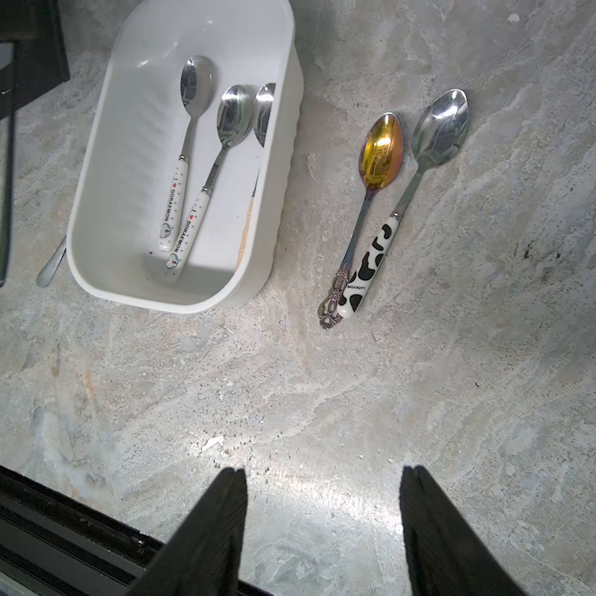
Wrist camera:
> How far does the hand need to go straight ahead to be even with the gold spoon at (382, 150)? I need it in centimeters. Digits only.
21.1
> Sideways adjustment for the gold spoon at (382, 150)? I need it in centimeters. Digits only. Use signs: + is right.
5.1
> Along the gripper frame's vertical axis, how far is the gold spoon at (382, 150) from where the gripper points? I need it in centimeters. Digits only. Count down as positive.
-6.6
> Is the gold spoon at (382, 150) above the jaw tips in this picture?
yes
